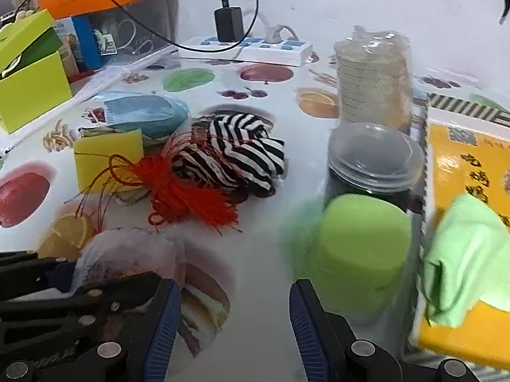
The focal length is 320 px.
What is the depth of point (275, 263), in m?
0.214
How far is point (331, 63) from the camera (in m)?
0.502
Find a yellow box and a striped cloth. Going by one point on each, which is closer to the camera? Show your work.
Yellow box: at (16, 99), depth ≈ 43.7 cm
Striped cloth: at (229, 153), depth ≈ 24.2 cm
Depths: 24.2 < 43.7
Closer to the camera: striped cloth
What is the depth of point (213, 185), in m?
0.251
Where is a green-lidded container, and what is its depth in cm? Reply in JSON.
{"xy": [359, 252], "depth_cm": 14.2}
